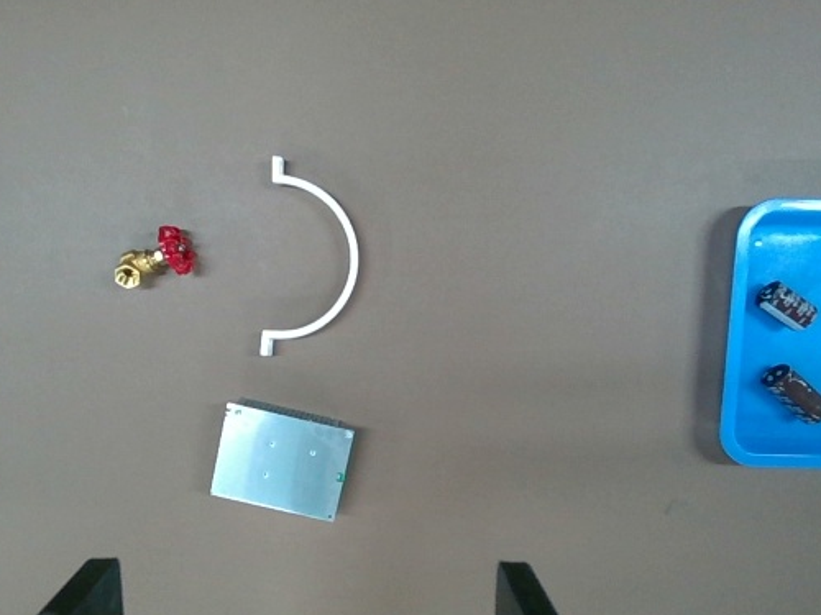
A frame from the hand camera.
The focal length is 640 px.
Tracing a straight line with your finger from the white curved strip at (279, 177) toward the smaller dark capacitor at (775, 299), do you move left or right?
right
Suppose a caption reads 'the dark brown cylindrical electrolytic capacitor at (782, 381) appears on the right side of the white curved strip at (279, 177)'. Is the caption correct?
yes
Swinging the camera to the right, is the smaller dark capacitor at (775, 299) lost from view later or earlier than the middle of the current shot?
later
